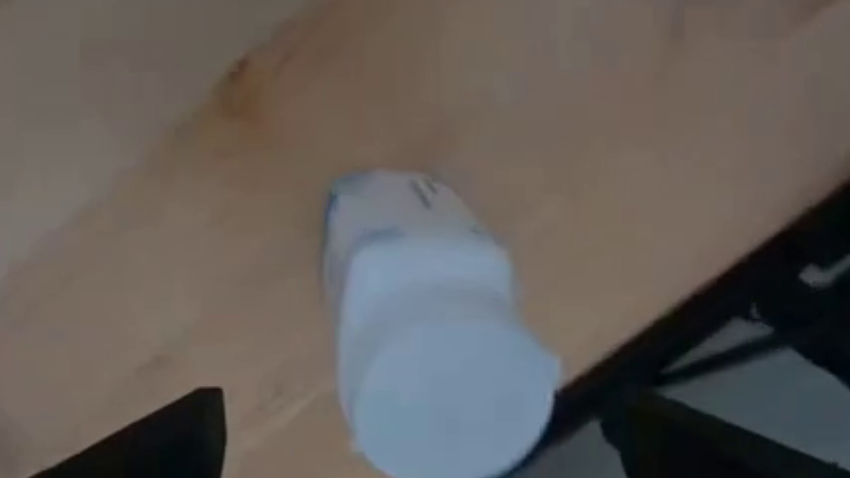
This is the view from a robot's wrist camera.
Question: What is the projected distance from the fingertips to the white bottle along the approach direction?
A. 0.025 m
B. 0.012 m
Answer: B

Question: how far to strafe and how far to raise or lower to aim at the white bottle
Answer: Right 0.004 m, up 0.004 m

